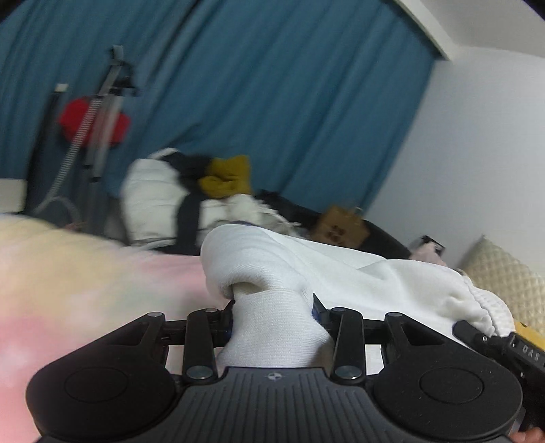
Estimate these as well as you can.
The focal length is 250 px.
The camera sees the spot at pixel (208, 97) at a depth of 1242mm.
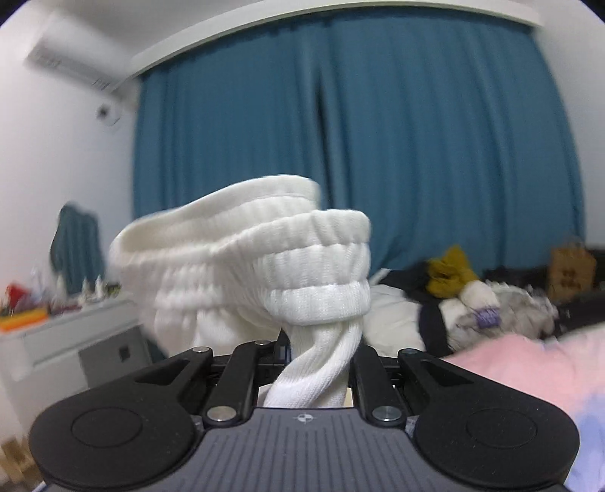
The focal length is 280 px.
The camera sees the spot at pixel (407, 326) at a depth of 1046mm.
